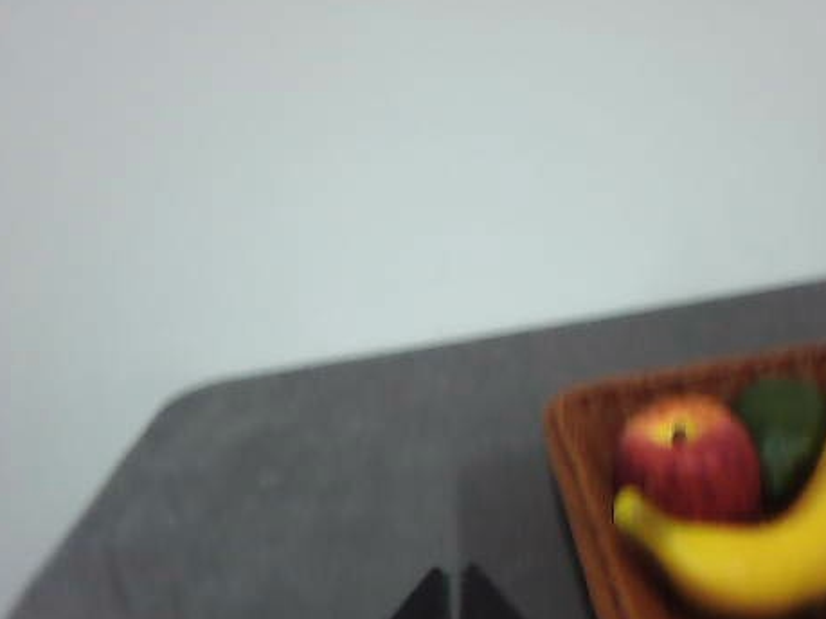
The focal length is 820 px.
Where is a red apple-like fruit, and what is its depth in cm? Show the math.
Location: (684, 452)
Edges: (616, 457), (756, 457)
Span in the image = 756 − 616 = 140 px
Physical span ≈ 6.3 cm
Distance = focal length × physical span ÷ span in the image = 820 × 6.3 ÷ 140 = 36.9 cm
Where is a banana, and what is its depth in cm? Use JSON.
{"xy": [769, 569], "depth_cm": 33.1}
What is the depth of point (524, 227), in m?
0.71
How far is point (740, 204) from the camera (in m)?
0.71
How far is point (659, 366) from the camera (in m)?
0.63
